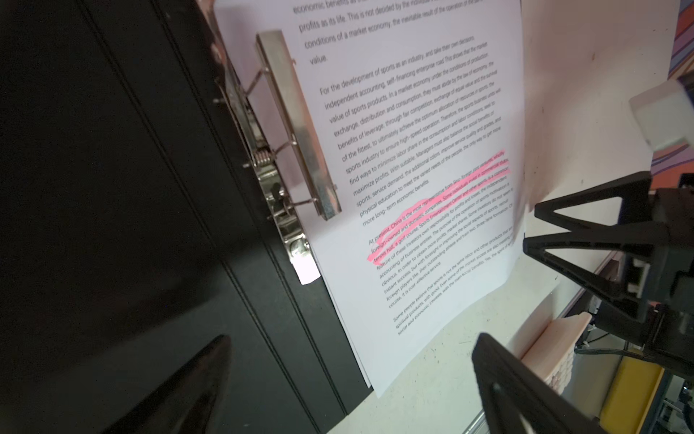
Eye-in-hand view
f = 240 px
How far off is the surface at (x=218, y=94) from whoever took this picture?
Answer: 10.0 cm.
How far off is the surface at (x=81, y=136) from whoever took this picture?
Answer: 8.3 cm.
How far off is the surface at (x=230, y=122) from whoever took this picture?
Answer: 10.4 cm.
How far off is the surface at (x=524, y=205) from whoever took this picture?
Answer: 24.5 cm.
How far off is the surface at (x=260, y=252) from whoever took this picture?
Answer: 12.1 cm.
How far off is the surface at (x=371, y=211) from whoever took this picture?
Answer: 15.0 cm.
